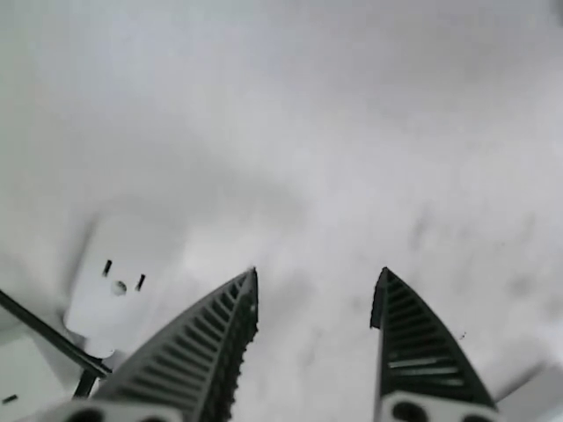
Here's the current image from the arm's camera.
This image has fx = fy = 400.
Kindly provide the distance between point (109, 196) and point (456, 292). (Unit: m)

0.133 m

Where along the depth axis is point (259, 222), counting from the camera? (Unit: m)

0.146 m

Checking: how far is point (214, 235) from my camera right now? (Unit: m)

0.147 m

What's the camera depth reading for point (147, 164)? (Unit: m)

0.139 m

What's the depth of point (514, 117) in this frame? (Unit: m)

0.132 m

